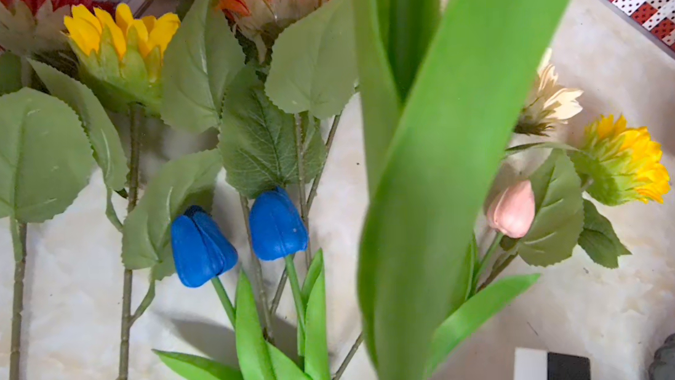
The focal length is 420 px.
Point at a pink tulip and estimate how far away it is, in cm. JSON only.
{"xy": [512, 207], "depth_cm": 31.5}
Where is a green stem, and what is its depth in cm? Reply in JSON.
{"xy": [221, 292], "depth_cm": 25.1}
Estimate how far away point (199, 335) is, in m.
0.27
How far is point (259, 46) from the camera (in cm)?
26.6
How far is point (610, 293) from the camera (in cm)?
37.0
